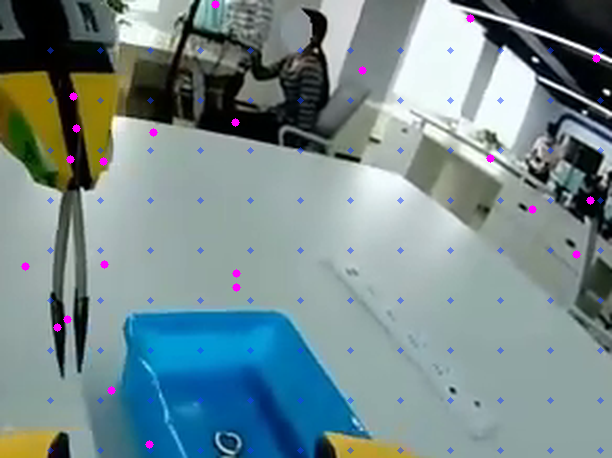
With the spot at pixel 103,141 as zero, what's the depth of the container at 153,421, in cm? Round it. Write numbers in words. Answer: seven centimetres
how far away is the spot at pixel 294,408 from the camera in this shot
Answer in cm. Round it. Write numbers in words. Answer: twenty-nine centimetres
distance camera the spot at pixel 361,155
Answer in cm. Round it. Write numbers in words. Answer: four hundred sixty-six centimetres
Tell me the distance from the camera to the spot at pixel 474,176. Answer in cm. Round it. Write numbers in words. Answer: three hundred thirty-four centimetres
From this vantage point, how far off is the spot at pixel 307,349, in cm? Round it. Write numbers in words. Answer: thirty centimetres
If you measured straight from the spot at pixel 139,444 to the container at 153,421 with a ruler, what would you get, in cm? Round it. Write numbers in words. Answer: three centimetres
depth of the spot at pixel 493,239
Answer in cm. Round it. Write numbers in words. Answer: two hundred fifty-nine centimetres
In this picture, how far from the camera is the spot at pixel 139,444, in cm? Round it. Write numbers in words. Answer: twenty-three centimetres
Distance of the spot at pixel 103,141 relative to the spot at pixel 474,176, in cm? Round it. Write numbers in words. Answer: three hundred fifty-two centimetres
